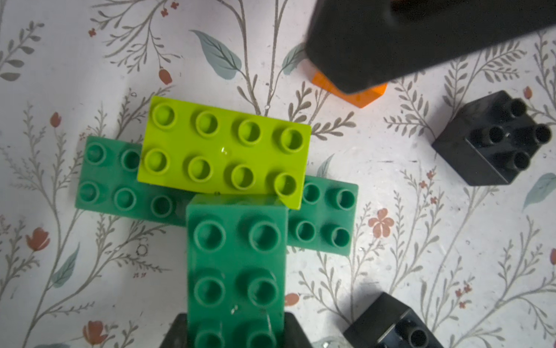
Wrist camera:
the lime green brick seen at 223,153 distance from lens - 0.091 m
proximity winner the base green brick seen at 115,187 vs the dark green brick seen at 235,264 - the dark green brick
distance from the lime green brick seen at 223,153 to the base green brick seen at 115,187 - 0.059 m
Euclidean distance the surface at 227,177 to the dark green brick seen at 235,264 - 0.031 m
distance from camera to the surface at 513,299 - 0.156 m
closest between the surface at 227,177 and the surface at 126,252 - the surface at 227,177
